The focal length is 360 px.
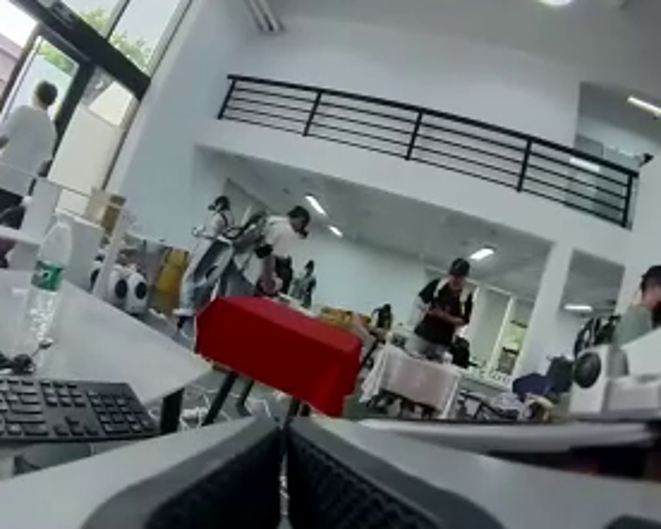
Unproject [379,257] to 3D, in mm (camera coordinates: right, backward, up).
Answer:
(727, -5358, 102)

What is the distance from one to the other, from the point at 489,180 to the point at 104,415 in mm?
4479

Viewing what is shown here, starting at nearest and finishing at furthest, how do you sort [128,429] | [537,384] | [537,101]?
1. [128,429]
2. [537,384]
3. [537,101]

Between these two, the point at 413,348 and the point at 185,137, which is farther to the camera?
the point at 185,137

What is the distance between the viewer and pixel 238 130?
15.356ft

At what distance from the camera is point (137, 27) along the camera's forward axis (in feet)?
11.507

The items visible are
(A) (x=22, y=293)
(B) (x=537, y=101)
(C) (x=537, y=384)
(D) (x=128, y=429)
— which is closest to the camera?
(D) (x=128, y=429)

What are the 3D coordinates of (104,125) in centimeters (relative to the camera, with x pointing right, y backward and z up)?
(-271.3, -365.9, 168.6)

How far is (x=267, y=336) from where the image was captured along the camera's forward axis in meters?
1.627

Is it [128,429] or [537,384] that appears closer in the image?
[128,429]

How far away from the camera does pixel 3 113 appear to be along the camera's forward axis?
8.122 ft

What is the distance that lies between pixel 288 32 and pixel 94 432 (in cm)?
566.5

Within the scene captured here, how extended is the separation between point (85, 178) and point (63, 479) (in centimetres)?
471.1

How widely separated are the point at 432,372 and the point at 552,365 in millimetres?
1690

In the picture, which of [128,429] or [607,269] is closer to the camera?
[128,429]

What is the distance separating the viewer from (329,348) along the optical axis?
5.272 ft

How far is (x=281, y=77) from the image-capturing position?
463.1 cm

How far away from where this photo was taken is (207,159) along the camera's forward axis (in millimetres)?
4987

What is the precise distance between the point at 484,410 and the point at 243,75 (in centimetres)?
514.7

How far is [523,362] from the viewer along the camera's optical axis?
3.916m

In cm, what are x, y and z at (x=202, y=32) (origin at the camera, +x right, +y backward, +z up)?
(-166.2, -411.7, 315.5)

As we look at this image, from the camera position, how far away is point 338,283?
5.392 m

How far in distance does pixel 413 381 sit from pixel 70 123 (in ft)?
14.176
